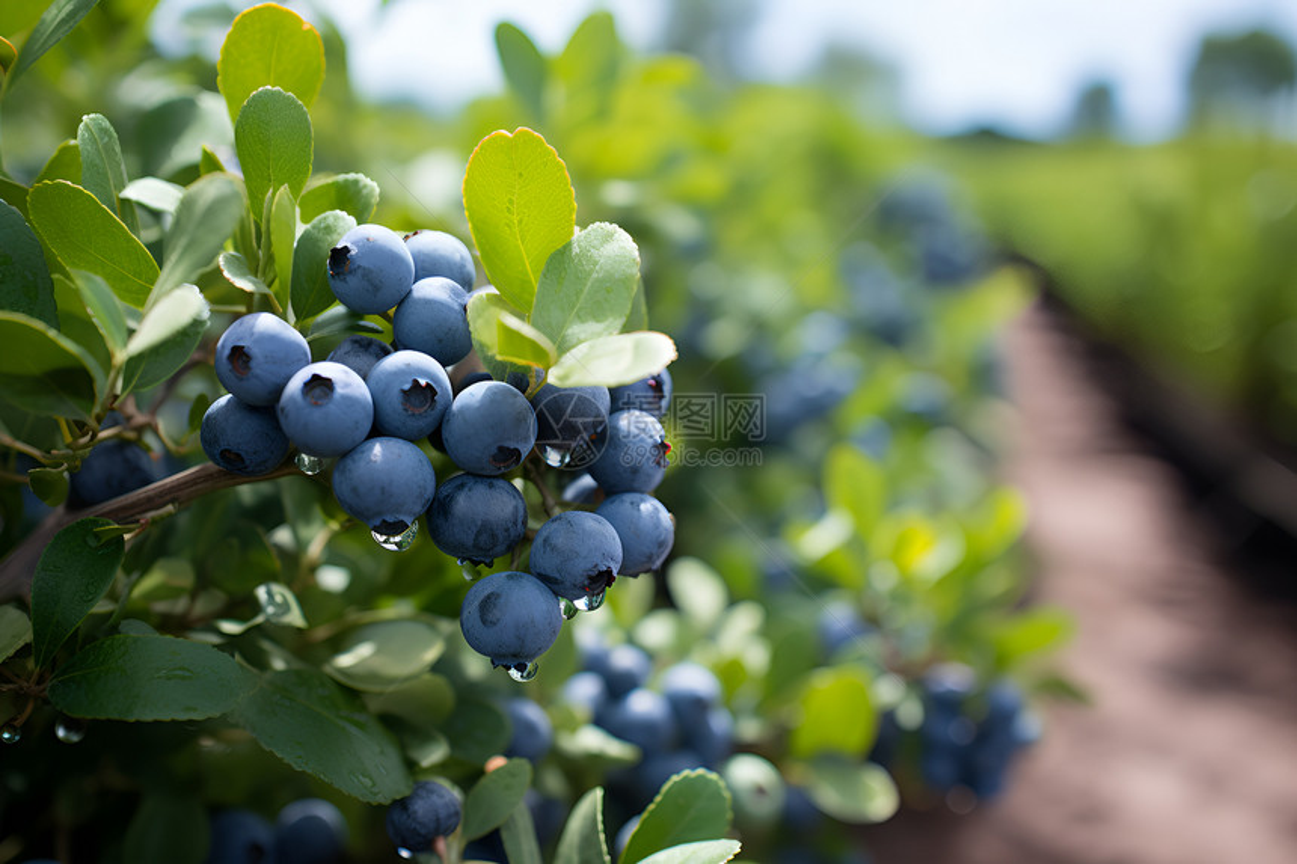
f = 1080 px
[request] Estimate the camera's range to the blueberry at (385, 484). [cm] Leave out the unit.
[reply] 16.1
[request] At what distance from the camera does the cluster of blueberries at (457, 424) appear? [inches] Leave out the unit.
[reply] 6.5
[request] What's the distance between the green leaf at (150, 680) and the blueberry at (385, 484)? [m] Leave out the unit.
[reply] 0.050
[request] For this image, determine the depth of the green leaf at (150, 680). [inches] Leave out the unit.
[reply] 6.6
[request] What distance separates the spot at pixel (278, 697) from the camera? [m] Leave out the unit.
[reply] 0.185
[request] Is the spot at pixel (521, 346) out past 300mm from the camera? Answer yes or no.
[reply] No
